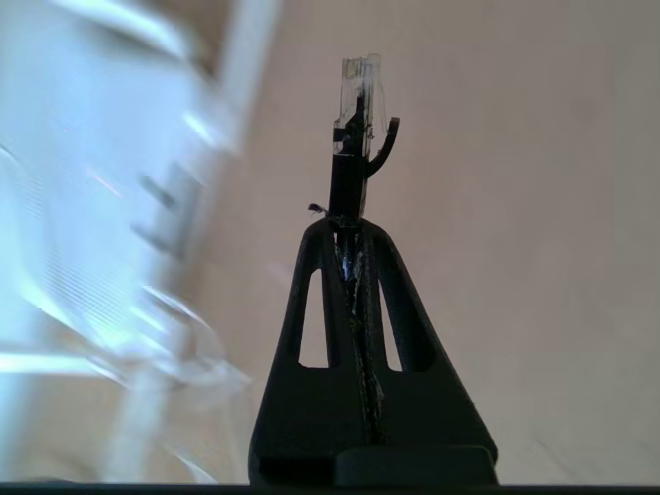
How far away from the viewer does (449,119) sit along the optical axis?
0.846 ft

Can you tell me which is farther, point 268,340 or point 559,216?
point 268,340

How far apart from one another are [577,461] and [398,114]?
0.205 m

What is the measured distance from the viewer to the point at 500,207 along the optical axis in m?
0.242

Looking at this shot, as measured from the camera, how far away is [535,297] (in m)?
0.231

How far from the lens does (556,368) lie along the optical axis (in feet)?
0.734

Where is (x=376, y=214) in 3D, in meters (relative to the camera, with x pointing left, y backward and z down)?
(-0.027, -0.275, -0.020)

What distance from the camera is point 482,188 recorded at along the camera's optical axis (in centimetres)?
24.7

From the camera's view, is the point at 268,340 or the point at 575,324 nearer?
the point at 575,324

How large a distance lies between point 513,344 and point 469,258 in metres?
0.049

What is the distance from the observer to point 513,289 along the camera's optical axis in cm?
23.6

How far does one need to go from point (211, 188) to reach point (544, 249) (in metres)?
0.335

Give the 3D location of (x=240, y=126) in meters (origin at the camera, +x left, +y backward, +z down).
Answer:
(0.089, -0.444, -0.120)

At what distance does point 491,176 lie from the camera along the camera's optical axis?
0.245 metres

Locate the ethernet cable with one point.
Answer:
(349,179)

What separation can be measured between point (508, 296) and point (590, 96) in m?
0.106

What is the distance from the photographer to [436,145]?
0.260m

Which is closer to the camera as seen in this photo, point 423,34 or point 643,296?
point 643,296
